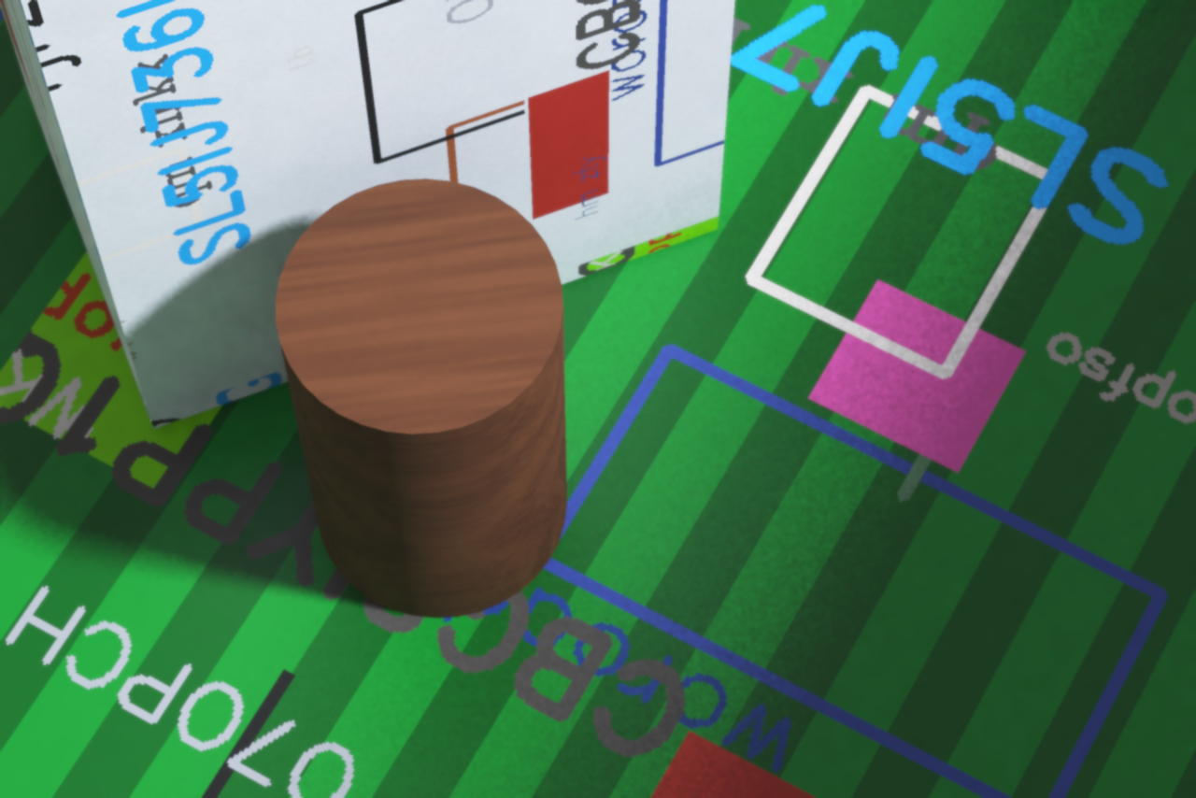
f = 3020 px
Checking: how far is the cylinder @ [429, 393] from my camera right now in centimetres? 40.6 cm
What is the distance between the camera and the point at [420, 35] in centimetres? 40.8 cm
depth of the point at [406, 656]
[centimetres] 46.1 cm
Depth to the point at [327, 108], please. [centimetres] 41.5 cm
